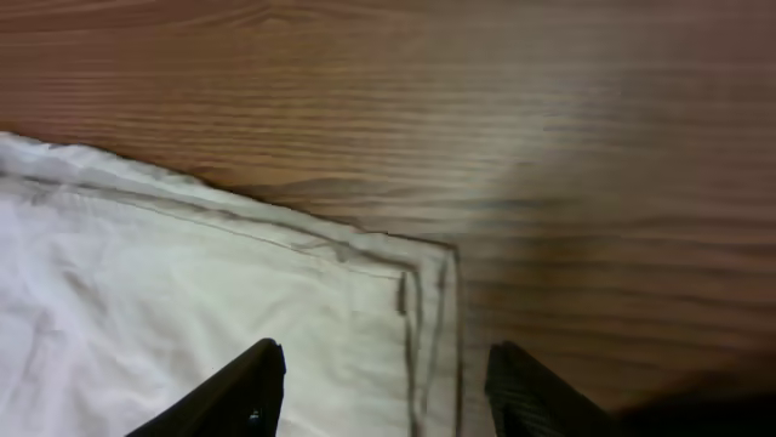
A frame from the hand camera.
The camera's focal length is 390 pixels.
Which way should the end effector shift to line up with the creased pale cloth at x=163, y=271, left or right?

For the creased pale cloth at x=163, y=271, it's left.

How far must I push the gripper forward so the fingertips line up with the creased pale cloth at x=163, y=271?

Around 14.0 centimeters forward.

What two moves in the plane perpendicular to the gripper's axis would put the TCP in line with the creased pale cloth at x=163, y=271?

Go 14.2 centimeters left and 6.4 centimeters down.

